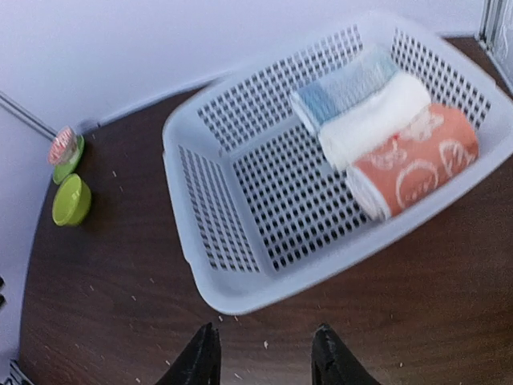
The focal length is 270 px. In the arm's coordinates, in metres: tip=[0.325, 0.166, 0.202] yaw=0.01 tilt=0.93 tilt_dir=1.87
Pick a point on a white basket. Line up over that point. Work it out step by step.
White basket: at (271, 222)
Where the gripper would land: (334, 320)
Error right in the image ≈ -0.067 m
Error up in the image ≈ 0.122 m
Image right, in the arm's axes = (cos(yaw), sin(yaw)) = (cos(0.01), sin(0.01)) = (1.000, 0.010)
Image up, in the arm's axes = (-sin(yaw), cos(yaw)) = (-0.010, 1.000)
Move = error right × image right + error up × image up = -0.067 × (1.000, 0.010) + 0.122 × (-0.010, 1.000) = (-0.068, 0.121) m
Goal = tip + move = (0.325, 0.166) + (-0.068, 0.121) = (0.257, 0.287) m
Length of the move = √((-0.068)² + 0.121²) = 0.139 m
Lined up already (within 0.02 m)? 0.139 ≥ 0.02, so no
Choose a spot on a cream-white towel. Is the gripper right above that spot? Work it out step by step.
Cream-white towel: at (351, 135)
Where the gripper would land: (334, 320)
Error right in the image ≈ 0.047 m
Error up in the image ≈ 0.180 m
Image right, in the arm's axes = (cos(yaw), sin(yaw)) = (cos(0.01), sin(0.01)) = (1.000, 0.010)
Image up, in the arm's axes = (-sin(yaw), cos(yaw)) = (-0.010, 1.000)
Move = error right × image right + error up × image up = 0.047 × (1.000, 0.010) + 0.180 × (-0.010, 1.000) = (0.045, 0.180) m
Goal = tip + move = (0.325, 0.166) + (0.045, 0.180) = (0.370, 0.346) m
Length of the move = √(0.045² + 0.180²) = 0.186 m
Lined up (within 0.02 m)? 0.186 ≥ 0.02, so no
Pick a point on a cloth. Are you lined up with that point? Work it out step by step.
Cloth: at (422, 156)
Where the gripper would land: (334, 320)
Error right in the image ≈ 0.109 m
Error up in the image ≈ 0.131 m
Image right, in the arm's axes = (cos(yaw), sin(yaw)) = (cos(0.01), sin(0.01)) = (1.000, 0.010)
Image up, in the arm's axes = (-sin(yaw), cos(yaw)) = (-0.010, 1.000)
Move = error right × image right + error up × image up = 0.109 × (1.000, 0.010) + 0.131 × (-0.010, 1.000) = (0.108, 0.132) m
Goal = tip + move = (0.325, 0.166) + (0.108, 0.132) = (0.433, 0.298) m
Length of the move = √(0.108² + 0.132²) = 0.171 m
Lined up (within 0.02 m)? 0.171 ≥ 0.02, so no
